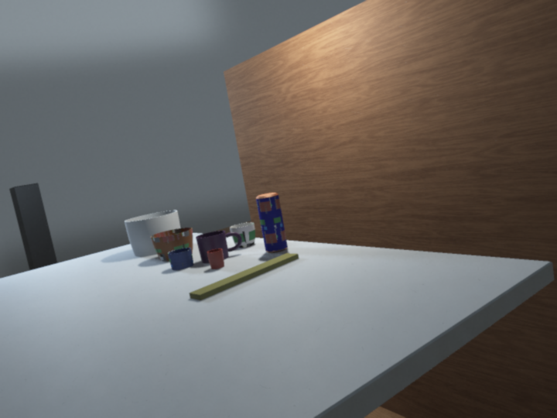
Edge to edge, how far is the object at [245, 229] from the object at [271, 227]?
9.1 centimeters
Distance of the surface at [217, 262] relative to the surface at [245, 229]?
18.9 centimeters
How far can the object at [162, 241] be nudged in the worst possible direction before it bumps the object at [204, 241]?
8.2 centimeters
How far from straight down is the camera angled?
83 degrees
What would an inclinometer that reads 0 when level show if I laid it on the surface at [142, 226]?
89 degrees
